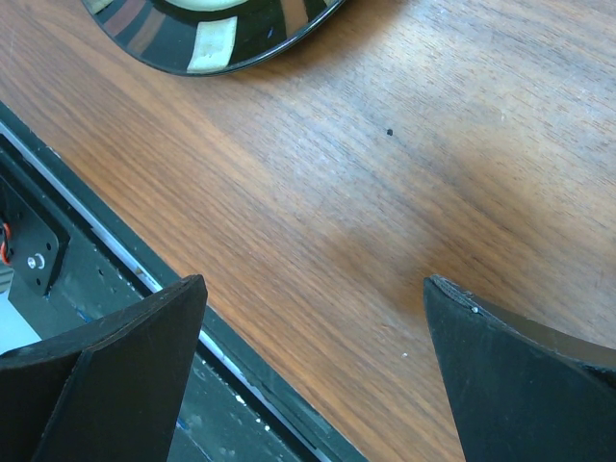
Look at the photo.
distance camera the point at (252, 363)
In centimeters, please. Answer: Approximately 25.3 cm.
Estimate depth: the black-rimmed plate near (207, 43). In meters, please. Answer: Approximately 0.187 m.
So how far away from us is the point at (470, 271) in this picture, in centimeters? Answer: Approximately 17.3 cm.
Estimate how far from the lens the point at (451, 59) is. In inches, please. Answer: Approximately 6.3 in.
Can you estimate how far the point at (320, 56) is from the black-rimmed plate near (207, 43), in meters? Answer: Approximately 0.057 m.
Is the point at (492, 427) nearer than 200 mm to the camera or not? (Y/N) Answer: Y.
